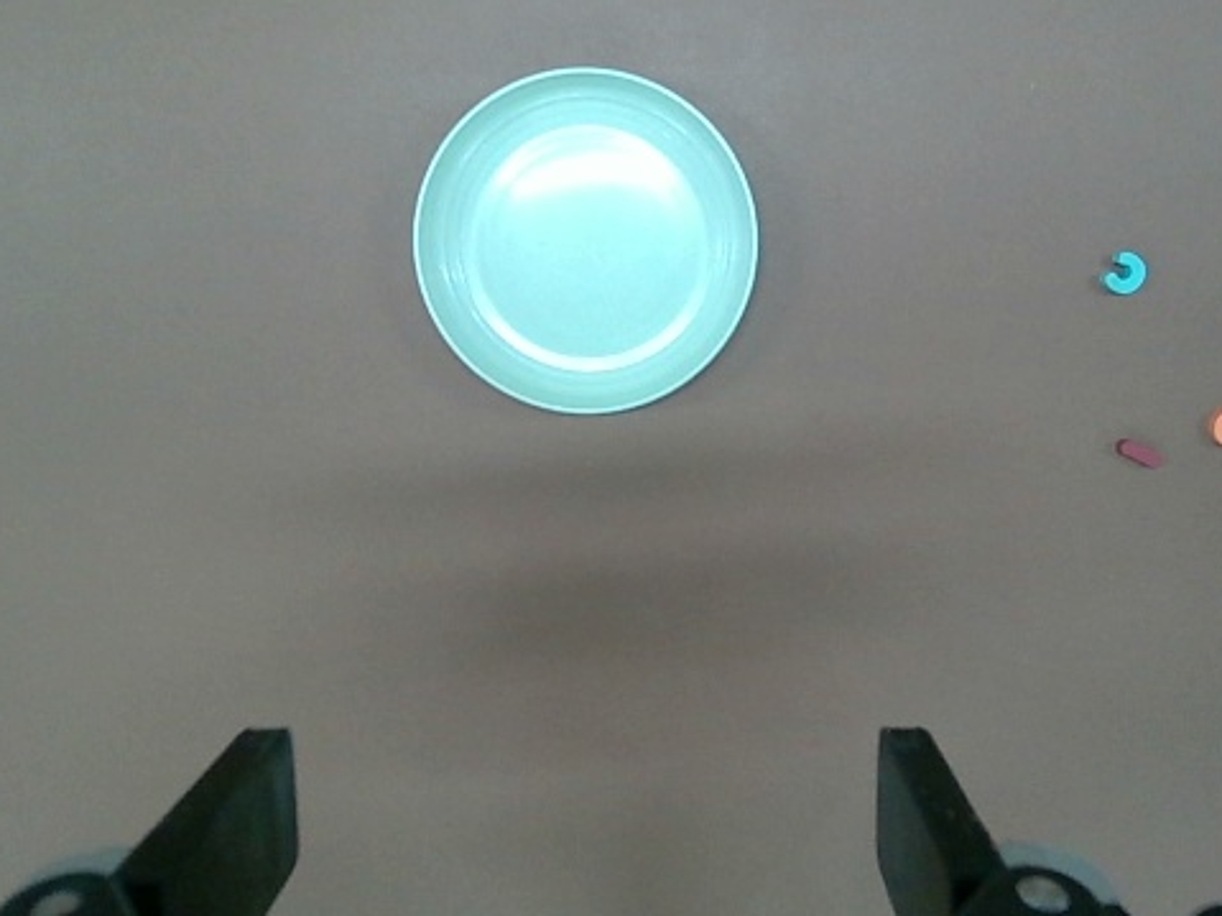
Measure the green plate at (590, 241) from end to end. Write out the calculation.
Actual size ≈ 19.8 cm
Opposite edges: (586, 70), (586, 414)
Apparent size = 414 − 70 = 344 px
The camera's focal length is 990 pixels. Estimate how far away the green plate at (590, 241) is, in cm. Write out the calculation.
Depth = focal length × actual size / apparent size = 990 × 19.8 / 344 = 57.0 cm
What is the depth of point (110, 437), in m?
0.607
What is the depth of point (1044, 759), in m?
0.642
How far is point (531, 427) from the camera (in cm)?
60.9
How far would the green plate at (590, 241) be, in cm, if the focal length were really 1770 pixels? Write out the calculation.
Depth = focal length × actual size / apparent size = 1770 × 19.8 / 344 = 101.9 cm
